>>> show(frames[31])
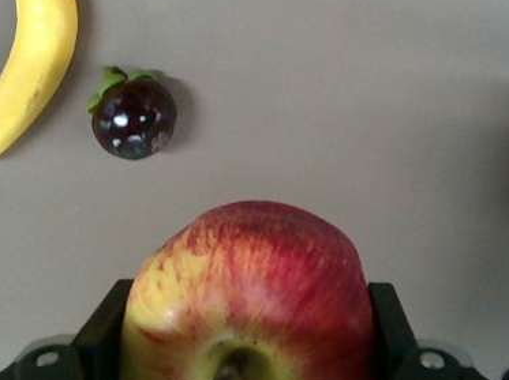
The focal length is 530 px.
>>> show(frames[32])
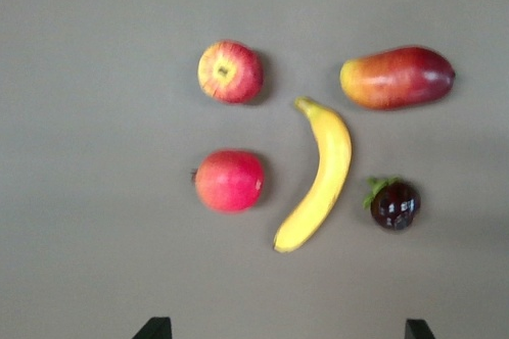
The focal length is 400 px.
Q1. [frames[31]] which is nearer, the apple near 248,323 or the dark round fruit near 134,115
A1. the apple

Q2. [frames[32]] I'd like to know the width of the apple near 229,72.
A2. 7.1 centimeters

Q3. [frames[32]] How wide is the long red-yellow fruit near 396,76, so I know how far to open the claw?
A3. 6.1 centimeters

